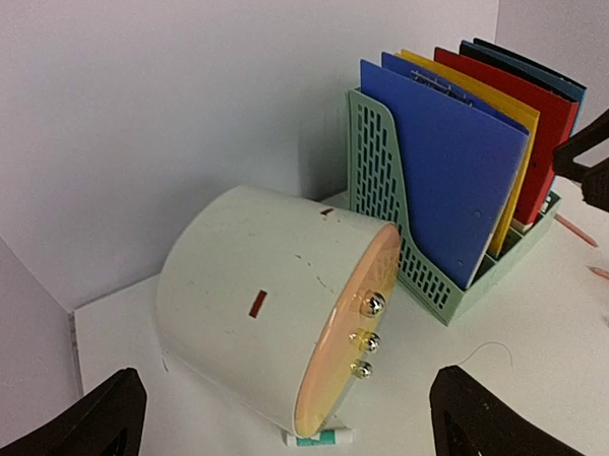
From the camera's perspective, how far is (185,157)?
1.706ft

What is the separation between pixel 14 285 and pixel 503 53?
0.873m

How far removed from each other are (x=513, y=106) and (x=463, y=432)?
1.123 feet

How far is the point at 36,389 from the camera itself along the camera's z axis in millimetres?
335

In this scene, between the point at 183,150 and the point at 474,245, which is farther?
the point at 183,150

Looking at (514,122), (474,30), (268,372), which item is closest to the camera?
(268,372)

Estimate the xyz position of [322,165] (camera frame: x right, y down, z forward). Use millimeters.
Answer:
(37, -126, 687)

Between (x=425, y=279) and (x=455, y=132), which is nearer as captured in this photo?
(x=455, y=132)

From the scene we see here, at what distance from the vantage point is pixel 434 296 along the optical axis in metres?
0.480

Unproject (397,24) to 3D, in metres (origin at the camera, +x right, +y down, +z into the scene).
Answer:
(0.180, -0.382, 0.562)

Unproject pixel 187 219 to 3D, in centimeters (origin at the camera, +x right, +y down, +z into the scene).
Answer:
(-20.9, -1.4, 59.5)

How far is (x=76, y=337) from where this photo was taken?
1.665ft

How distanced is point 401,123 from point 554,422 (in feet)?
1.535

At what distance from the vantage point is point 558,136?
35.7 cm

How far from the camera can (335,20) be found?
1.634ft

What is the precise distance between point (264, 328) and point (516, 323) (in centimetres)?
43.0

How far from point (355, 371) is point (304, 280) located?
19.1cm

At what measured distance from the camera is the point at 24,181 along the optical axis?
0.387m

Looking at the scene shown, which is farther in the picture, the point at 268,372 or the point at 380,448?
the point at 380,448

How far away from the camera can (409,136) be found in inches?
16.05

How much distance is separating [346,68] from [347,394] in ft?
1.733

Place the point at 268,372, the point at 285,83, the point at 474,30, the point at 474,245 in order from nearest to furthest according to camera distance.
the point at 268,372 < the point at 474,245 < the point at 285,83 < the point at 474,30

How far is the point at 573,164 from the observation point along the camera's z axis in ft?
0.523
